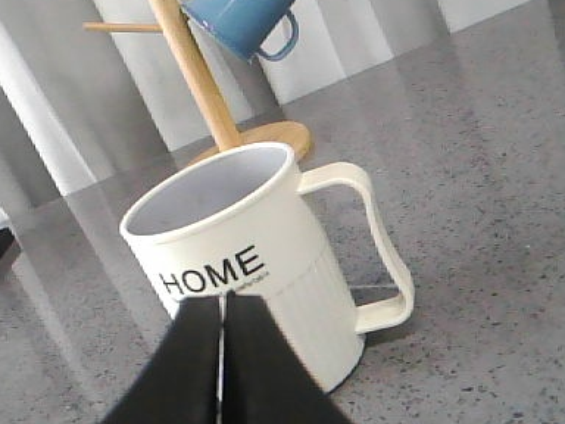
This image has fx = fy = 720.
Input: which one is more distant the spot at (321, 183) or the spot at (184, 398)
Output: The spot at (321, 183)
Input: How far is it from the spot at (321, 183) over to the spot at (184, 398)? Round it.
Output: Roughly 22 cm
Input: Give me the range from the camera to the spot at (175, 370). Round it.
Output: Roughly 9 cm
